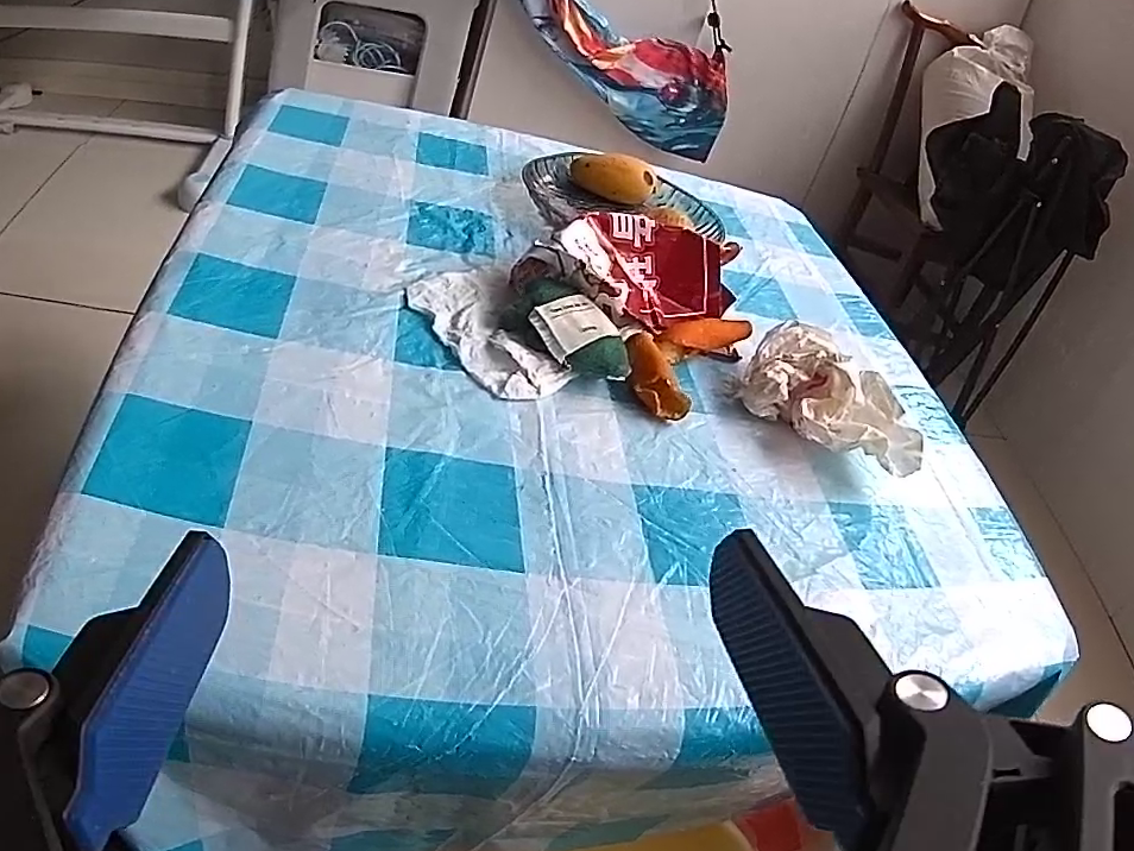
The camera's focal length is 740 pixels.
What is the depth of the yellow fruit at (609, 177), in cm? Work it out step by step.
Real size ≈ 6.6 cm
Edges: (569, 166), (653, 189)
Size in the image = √((653 - 569)² + (189 - 166)²) = 87 px
Depth = focal length × real size / size in the image = 740 × 6.6 / 87 = 56.1 cm
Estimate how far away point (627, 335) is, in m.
0.386
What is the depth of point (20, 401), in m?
0.793
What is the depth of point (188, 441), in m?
0.271
